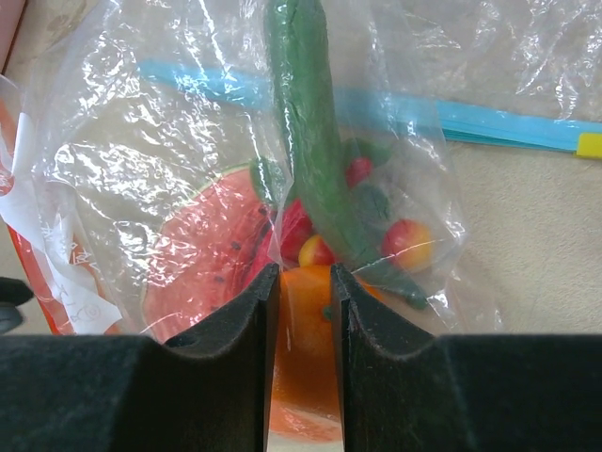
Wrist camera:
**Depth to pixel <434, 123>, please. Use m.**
about 0.186 metres

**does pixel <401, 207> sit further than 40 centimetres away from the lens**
no

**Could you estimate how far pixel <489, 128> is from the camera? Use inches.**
about 6.9 inches

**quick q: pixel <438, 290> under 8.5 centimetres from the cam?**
no

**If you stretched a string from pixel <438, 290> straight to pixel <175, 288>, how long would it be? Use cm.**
about 13.5 centimetres

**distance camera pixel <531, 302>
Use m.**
about 0.170 metres

